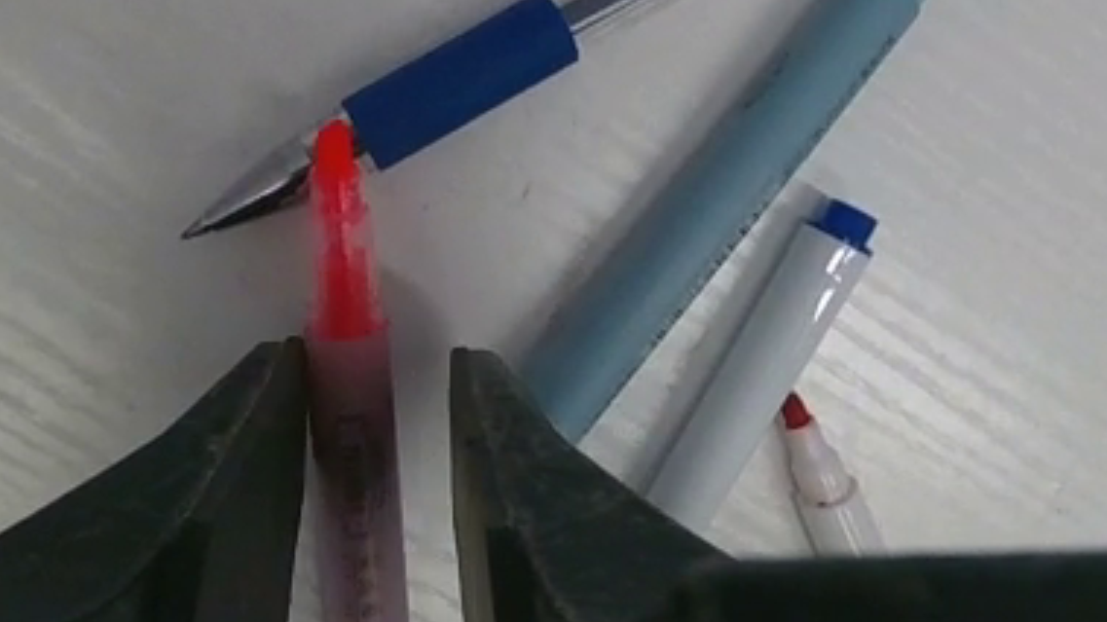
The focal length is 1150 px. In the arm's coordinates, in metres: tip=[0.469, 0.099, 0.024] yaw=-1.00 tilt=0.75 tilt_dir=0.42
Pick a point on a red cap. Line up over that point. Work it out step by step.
Red cap: pixel (349, 311)
Spot straight below the gripper: (375, 365)
Gap right in the image ≈ -0.004 m
Gap up in the image ≈ 0.007 m
Image right, in the arm's axes = (cos(yaw), sin(yaw)) = (cos(-1.00), sin(-1.00)) = (0.540, -0.841)
Image up, in the arm's axes = (-sin(yaw), cos(yaw)) = (0.841, 0.540)
Move = gap right × image right + gap up × image up = -0.004 × (0.540, -0.841) + 0.007 × (0.841, 0.540) = (0.004, 0.007) m
New position = tip + move = (0.469, 0.099) + (0.004, 0.007) = (0.473, 0.106) m
Distance to move = √(0.004² + 0.007²) = 0.008 m
Lined up before moving (within 0.02 m)? 0.008 < 0.02, so yes
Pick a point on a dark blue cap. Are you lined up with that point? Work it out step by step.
Dark blue cap: pixel (842, 223)
Spot straight below the gripper: (375, 365)
Gap right in the image ≈ 0.065 m
Gap up in the image ≈ 0.016 m
Image right, in the arm's axes = (cos(yaw), sin(yaw)) = (cos(-1.00), sin(-1.00)) = (0.540, -0.841)
Image up, in the arm's axes = (-sin(yaw), cos(yaw)) = (0.841, 0.540)
Move = gap right × image right + gap up × image up = 0.065 × (0.540, -0.841) + 0.016 × (0.841, 0.540) = (0.049, -0.046) m
New position = tip + move = (0.469, 0.099) + (0.049, -0.046) = (0.518, 0.053) m
Distance to move = √(0.049² + (-0.046)²) = 0.067 m
Lined up (within 0.02 m)? 0.067 ≥ 0.02, so no
